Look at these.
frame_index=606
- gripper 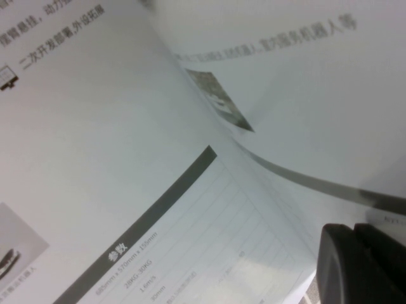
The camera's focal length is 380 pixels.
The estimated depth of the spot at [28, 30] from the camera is 147 mm.
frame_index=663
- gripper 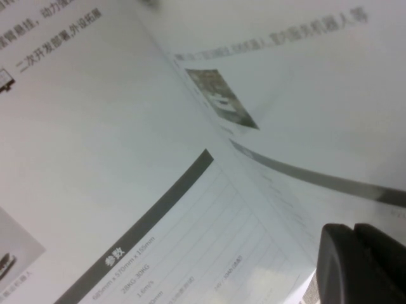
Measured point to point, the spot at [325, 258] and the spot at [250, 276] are 114 mm apart.
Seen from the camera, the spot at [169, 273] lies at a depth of 187 mm.
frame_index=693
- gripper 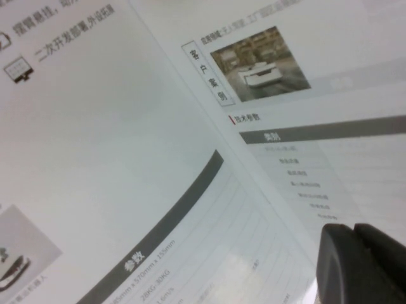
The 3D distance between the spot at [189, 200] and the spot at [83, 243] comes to 53 mm.
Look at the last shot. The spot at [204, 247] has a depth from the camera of 188 mm.
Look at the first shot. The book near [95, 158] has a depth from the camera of 164 mm.
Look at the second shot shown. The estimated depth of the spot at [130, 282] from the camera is 177 mm.
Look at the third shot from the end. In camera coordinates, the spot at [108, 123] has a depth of 166 mm.
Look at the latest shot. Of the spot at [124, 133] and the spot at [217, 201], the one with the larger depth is the spot at [217, 201].
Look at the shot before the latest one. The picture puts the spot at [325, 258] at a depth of 108 mm.
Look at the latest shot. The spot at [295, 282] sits 223 mm from the camera.
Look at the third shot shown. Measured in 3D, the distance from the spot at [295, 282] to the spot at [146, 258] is 99 mm.
